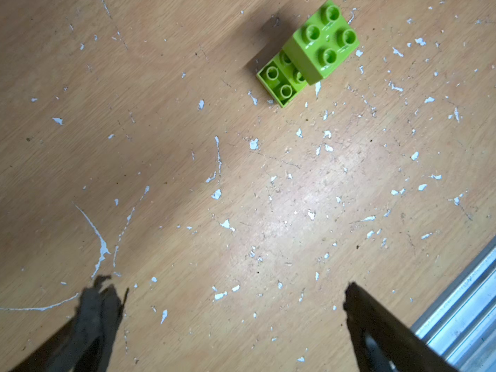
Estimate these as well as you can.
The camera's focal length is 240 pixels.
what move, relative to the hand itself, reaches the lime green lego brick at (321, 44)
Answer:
Right by 56 millimeters, up by 85 millimeters and forward by 96 millimeters
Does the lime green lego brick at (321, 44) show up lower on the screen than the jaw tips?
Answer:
No
